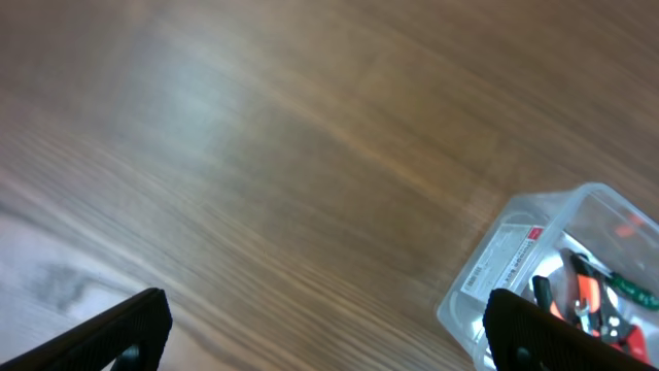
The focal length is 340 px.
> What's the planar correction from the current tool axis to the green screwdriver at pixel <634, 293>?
The alignment correction needed for the green screwdriver at pixel <634, 293> in the end effector's frame is 33.0 cm to the right and 19.0 cm down.
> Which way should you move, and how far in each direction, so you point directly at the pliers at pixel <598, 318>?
It needs 29.3 cm to the right and 21.7 cm down.
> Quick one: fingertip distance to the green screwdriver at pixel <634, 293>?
That's about 43.1 cm.
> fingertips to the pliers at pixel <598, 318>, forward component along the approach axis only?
About 19.1 cm.
